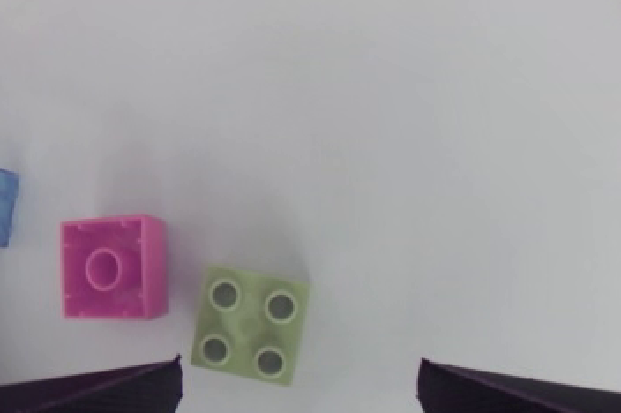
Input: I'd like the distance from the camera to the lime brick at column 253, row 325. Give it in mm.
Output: 112 millimetres or so.
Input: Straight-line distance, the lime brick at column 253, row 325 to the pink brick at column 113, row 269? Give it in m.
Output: I'd say 0.047 metres.
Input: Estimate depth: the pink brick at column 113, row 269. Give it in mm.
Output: Close to 115 millimetres.
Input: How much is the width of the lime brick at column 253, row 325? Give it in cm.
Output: The lime brick at column 253, row 325: about 3.0 centimetres.
